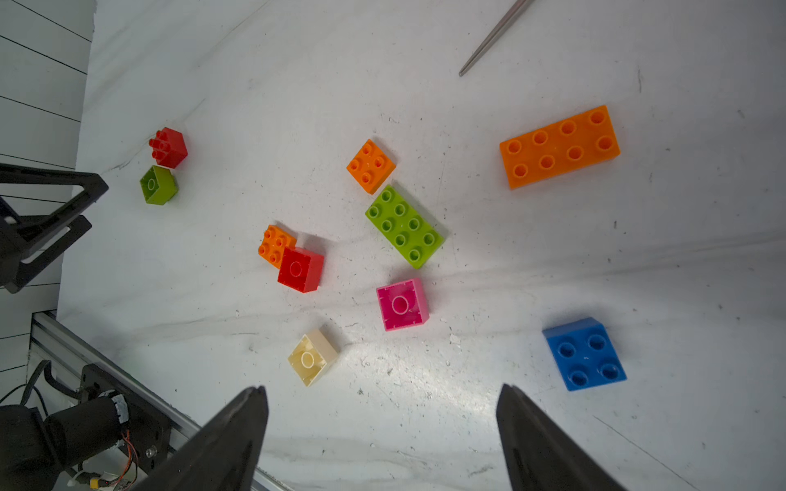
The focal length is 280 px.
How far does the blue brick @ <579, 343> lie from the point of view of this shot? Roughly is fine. The distance between the lens and the blue brick @ <579, 343> is 17 centimeters.
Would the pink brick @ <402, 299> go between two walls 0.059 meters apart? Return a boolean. true
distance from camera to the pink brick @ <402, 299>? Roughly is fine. The camera is separated from the pink brick @ <402, 299> by 21 centimeters.
